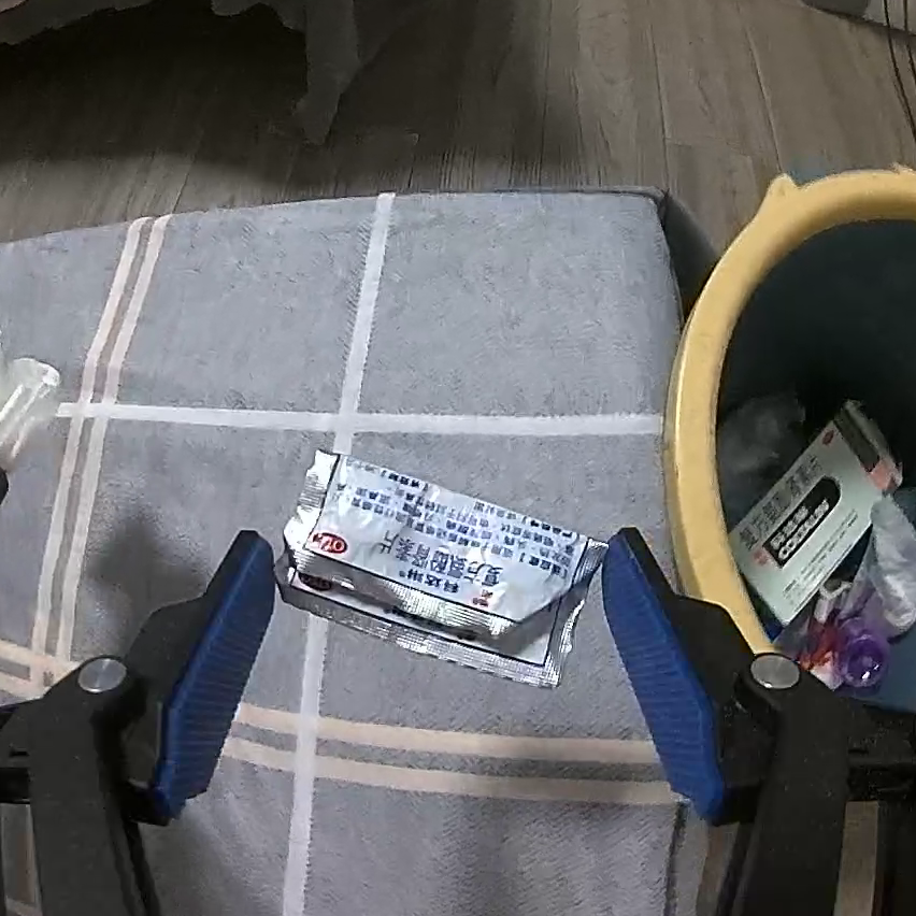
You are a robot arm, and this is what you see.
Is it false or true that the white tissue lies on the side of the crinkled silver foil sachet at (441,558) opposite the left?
False
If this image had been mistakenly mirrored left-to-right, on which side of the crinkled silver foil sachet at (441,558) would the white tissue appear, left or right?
Right
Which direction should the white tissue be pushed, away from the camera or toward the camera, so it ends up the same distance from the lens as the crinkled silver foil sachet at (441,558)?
Toward the camera
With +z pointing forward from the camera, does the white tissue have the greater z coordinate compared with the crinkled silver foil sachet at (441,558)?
Yes
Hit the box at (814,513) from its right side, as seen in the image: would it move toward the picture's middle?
Yes
